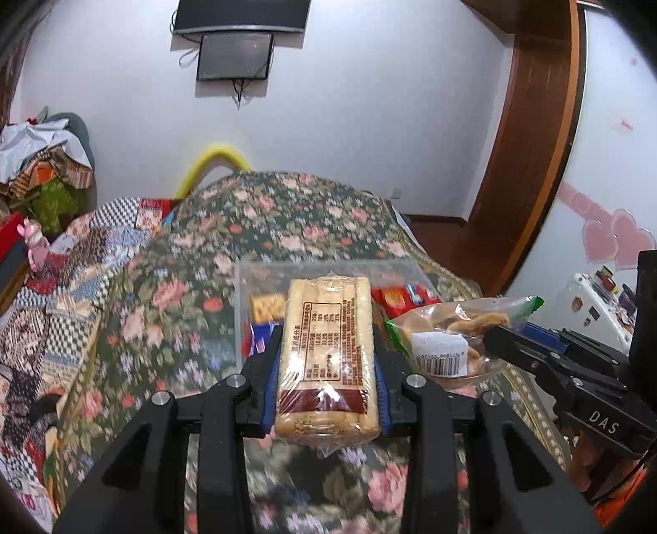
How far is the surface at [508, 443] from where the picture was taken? I'd say 4.9 cm.
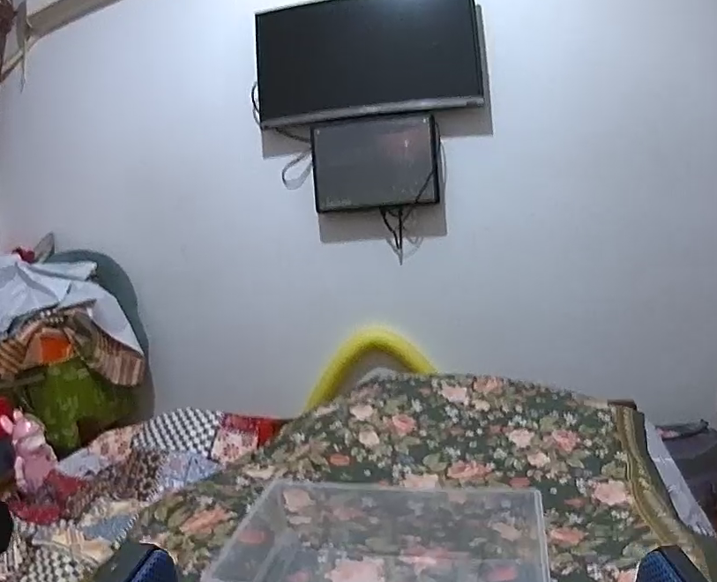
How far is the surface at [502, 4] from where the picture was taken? I'd say 162.0 cm.
